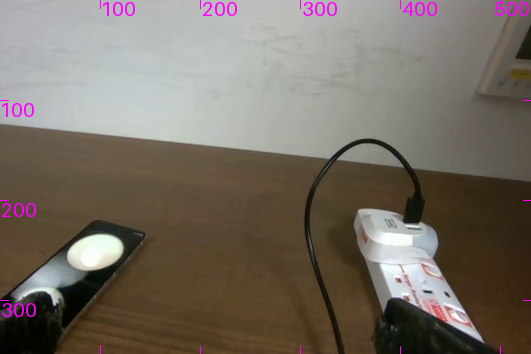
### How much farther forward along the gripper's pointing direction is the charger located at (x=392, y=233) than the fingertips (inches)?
The charger located at (x=392, y=233): 8.3 inches.

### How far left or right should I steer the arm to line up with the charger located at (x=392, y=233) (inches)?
Estimate: 6.5 inches to the right.

